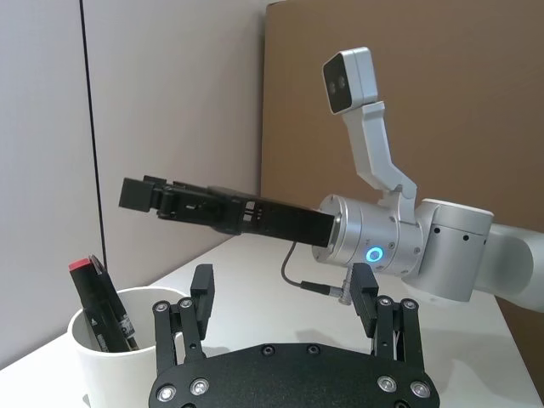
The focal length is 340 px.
* **the spot at (152, 132) camera depth:** 51 cm
* **range to the pen seen at (100, 307):** 26 cm
* **camera proximity the spot at (36, 107) vs the cup seen at (115, 358):** The cup seen at (115, 358)
* **depth of the spot at (422, 145):** 66 cm
* **the spot at (484, 254) distance to camera:** 29 cm
* **sensor-to-spot at (325, 50) distance:** 70 cm
* **viewer distance to the spot at (17, 246):** 35 cm
* **the spot at (384, 94) camera range:** 67 cm
